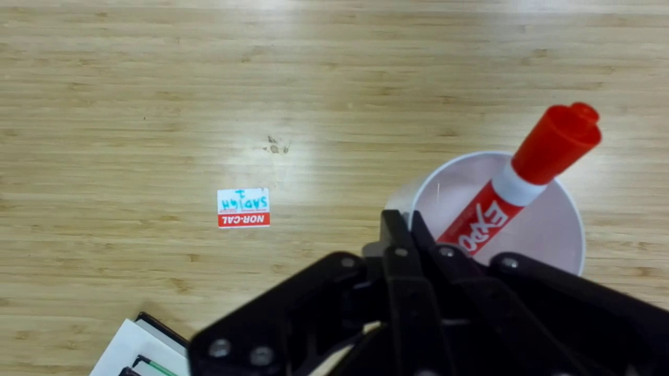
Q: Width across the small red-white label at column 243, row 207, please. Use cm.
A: 5.1 cm
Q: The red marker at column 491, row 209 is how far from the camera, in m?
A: 0.154 m
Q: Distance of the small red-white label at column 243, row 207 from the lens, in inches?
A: 14.8 in
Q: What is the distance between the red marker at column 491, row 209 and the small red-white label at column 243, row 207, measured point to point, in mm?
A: 270 mm
